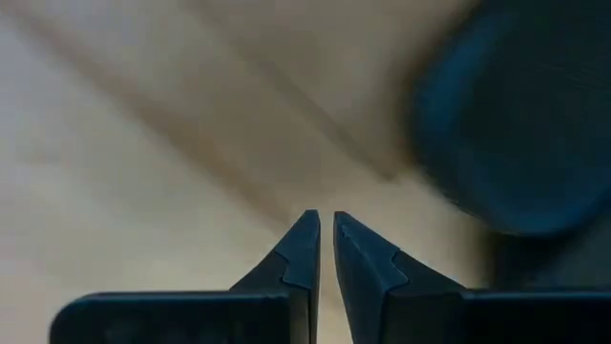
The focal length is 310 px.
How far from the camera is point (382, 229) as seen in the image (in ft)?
0.417

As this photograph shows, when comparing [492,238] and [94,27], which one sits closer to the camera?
[94,27]

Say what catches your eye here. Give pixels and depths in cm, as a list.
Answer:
- blurred black slide (516, 124): 11.0 cm

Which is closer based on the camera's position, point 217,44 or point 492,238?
point 217,44

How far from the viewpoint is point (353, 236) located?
84mm

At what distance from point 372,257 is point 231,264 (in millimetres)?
74

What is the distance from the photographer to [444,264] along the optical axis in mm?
131

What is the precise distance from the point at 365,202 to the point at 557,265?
0.082m

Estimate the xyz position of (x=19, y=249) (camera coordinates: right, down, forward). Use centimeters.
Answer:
(-11.1, 3.0, 12.0)

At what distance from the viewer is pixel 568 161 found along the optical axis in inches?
4.53

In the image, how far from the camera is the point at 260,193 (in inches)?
4.68

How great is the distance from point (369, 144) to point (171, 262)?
91 mm

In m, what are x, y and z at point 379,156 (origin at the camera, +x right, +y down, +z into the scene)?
(0.029, -0.006, 0.118)

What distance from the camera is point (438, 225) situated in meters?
0.127

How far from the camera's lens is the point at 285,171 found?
11.7 centimetres

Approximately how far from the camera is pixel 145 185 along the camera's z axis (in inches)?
4.54

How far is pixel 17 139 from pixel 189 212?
6.4 centimetres
